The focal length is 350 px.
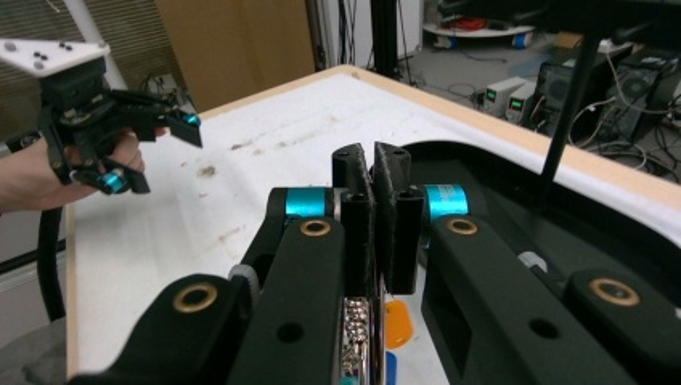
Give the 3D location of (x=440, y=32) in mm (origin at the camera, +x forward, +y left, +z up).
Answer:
(2655, -767, 1216)

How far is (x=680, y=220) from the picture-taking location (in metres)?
0.331

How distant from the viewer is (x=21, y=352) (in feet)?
1.208

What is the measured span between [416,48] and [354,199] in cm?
250.6

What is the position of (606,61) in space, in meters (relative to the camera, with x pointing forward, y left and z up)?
(1.356, -1.041, 0.510)

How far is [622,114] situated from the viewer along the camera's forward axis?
1392 mm

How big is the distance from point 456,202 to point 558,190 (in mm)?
304

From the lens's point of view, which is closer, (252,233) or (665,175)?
(252,233)

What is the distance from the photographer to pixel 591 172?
410 mm

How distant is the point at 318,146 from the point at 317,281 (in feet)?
1.474

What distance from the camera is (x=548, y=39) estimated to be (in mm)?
2612

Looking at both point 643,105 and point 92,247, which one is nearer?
point 92,247

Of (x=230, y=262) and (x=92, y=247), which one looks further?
(x=92, y=247)

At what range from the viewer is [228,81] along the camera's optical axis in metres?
1.859

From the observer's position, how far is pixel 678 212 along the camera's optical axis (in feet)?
1.115

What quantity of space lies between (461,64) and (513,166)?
2293mm

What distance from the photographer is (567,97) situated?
276 mm
